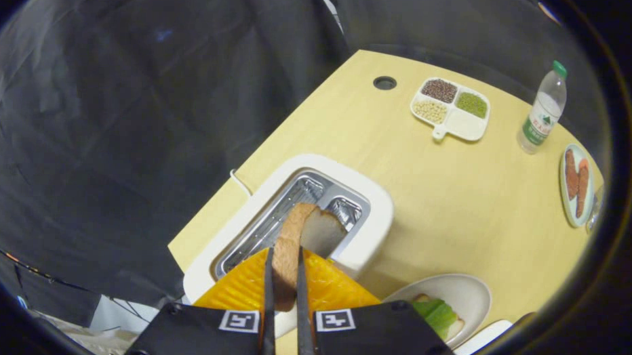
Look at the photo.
Ranking the white toaster at (371,212) and the wooden table at (452,198) by depth, the farther comes out as the wooden table.
The actual distance between the wooden table at (452,198) and the point at (416,25) is close to 51.4 cm.
From the viewpoint of this photo, the point at (416,25) is 41.0 cm away.
In camera coordinates, the point at (290,53) has a depth of 58.3 cm.
In this photo, of the point at (466,211) and the point at (443,116), the more distant one is the point at (443,116).
